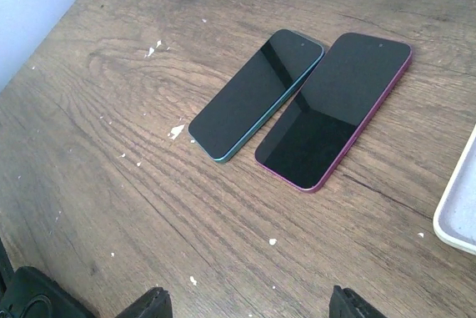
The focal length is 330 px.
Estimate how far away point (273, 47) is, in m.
0.332
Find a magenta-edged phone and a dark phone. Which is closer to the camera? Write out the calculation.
Magenta-edged phone: at (344, 90), depth: about 27.2 cm
Dark phone: at (279, 67), depth: about 31.7 cm
Compare the depths: 27.2 < 31.7
Closer: magenta-edged phone
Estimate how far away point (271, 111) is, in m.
0.303
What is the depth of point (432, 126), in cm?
23.8
